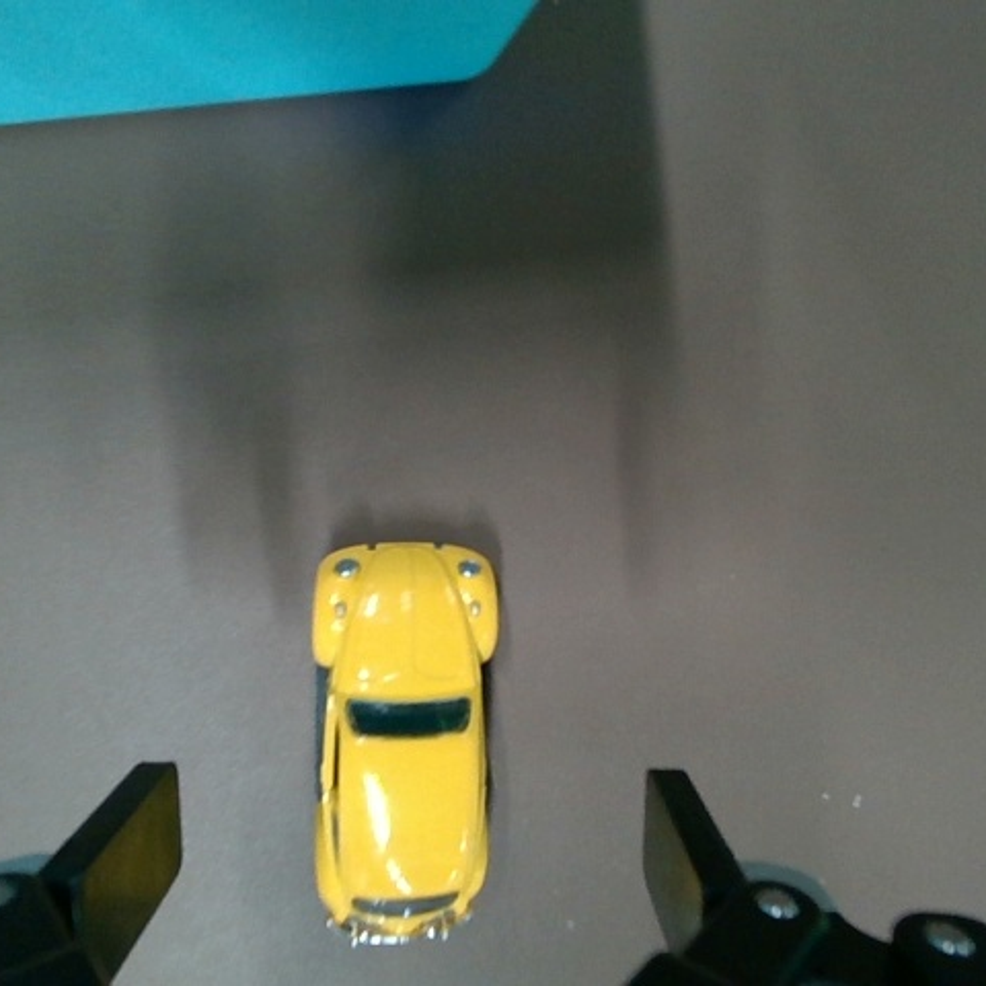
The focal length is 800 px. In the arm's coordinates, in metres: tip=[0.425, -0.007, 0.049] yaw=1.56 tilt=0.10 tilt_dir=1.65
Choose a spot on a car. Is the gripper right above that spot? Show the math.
Car: at (405, 617)
Spot straight below the gripper: (413, 724)
Gap right in the picture ~ -0.001 m
Gap up in the picture ~ 0.026 m
Picture right, in the arm's axes = (cos(yaw), sin(yaw)) = (cos(1.56), sin(1.56)) = (0.011, 1.000)
Picture up, in the arm's axes = (-sin(yaw), cos(yaw)) = (-1.000, 0.011)
Move = gap right * picture right + gap up * picture up = -0.001 * (0.011, 1.000) + 0.026 * (-1.000, 0.011) = (-0.026, -0.001) m
Target = tip + move = (0.425, -0.007) + (-0.026, -0.001) = (0.399, -0.008) m
Distance to move = sqrt((-0.026)**2 + (-0.001)**2) = 0.026 m
Lined up (within 0.02 m)? 0.026 >= 0.02, so no
